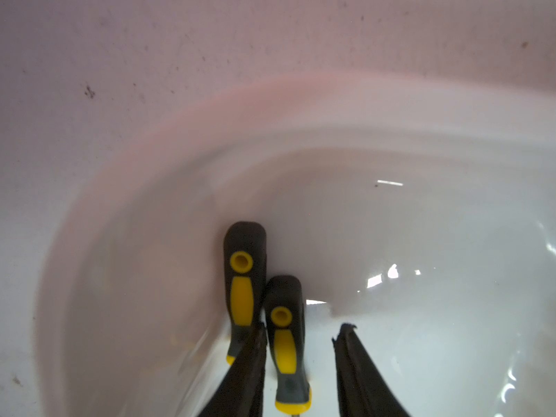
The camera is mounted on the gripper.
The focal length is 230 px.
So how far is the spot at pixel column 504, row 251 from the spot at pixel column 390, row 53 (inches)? 3.4
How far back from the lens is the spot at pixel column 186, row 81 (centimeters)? 9.3
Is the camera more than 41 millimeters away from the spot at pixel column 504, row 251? yes
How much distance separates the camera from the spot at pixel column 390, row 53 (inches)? 3.1
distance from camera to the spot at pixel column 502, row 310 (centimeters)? 9.2
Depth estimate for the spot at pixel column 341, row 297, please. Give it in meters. 0.105
